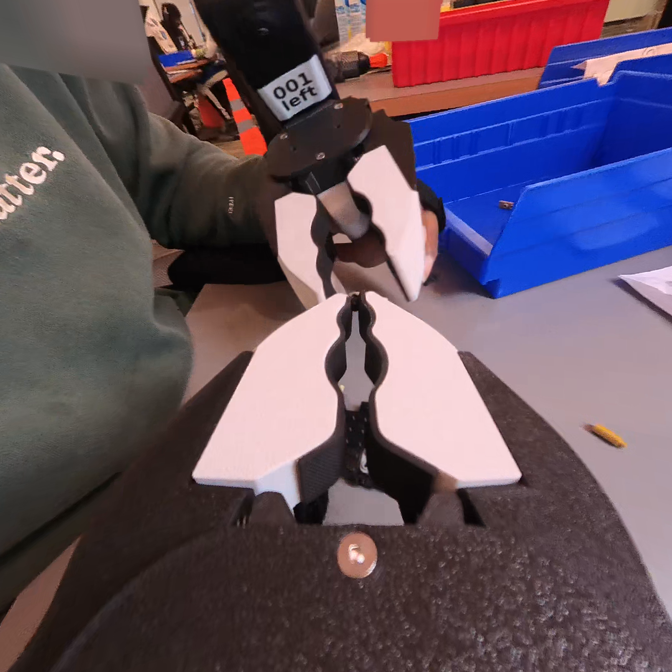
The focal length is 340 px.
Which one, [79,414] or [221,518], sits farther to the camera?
[79,414]

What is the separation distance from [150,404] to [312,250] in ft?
0.507

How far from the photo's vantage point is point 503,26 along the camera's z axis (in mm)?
580

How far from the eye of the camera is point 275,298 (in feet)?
1.111

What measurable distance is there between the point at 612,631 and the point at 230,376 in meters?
0.083

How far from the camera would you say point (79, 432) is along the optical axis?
19.4 centimetres

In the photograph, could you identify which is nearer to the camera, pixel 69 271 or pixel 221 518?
pixel 221 518

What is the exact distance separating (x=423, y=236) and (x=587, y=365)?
6.19 inches

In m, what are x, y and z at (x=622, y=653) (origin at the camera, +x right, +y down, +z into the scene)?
(0.035, 0.038, 0.041)

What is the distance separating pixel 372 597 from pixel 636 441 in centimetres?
21.2

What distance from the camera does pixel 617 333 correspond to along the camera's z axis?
23.2cm

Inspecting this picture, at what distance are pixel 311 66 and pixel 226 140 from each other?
174.89 inches

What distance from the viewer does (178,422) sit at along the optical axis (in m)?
0.078

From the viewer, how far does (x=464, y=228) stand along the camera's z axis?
280mm

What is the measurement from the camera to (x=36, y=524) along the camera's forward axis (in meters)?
0.181

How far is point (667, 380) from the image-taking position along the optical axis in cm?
20.1

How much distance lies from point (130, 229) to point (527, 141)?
1.415ft

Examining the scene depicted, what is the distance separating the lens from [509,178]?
1.334ft

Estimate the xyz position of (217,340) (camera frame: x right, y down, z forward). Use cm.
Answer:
(-10.4, 0.3, 30.7)

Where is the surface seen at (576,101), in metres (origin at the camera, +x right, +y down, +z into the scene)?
(0.285, -0.278, 0.365)
